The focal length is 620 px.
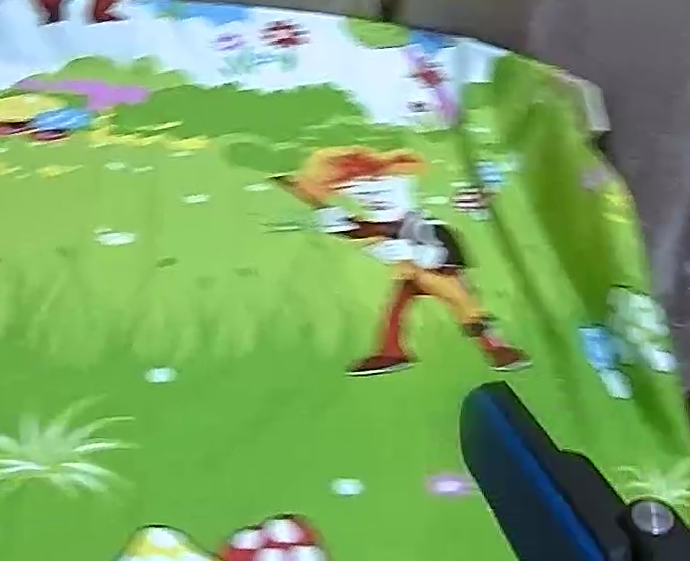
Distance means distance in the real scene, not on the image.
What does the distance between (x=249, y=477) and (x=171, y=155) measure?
0.301 metres

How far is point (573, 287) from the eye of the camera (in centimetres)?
43.1

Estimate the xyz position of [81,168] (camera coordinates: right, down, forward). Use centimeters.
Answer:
(-21.0, -8.8, 46.1)

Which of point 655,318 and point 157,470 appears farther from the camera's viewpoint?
point 655,318

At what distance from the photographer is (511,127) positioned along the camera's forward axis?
530 mm

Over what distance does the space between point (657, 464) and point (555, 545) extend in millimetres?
313

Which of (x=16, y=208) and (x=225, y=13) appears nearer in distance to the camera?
(x=16, y=208)

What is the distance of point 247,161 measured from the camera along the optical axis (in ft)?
1.677

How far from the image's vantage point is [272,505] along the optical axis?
0.290 m

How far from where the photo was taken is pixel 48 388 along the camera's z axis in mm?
307

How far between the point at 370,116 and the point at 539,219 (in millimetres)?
209

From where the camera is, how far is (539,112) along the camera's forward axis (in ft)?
1.625

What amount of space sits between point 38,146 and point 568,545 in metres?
0.513

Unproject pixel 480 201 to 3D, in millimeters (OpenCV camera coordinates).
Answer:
(117, -65, 523)

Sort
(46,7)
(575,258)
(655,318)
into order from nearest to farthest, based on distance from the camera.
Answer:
(655,318)
(575,258)
(46,7)

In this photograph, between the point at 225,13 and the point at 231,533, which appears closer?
the point at 231,533

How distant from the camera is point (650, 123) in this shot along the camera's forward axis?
0.645m

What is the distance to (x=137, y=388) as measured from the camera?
323mm

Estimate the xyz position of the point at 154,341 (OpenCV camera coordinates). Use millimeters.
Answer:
(-109, 37, 349)

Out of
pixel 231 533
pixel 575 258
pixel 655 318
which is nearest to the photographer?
pixel 231 533

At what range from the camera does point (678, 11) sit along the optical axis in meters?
0.552

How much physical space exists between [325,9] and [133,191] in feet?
1.111

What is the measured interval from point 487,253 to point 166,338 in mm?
248
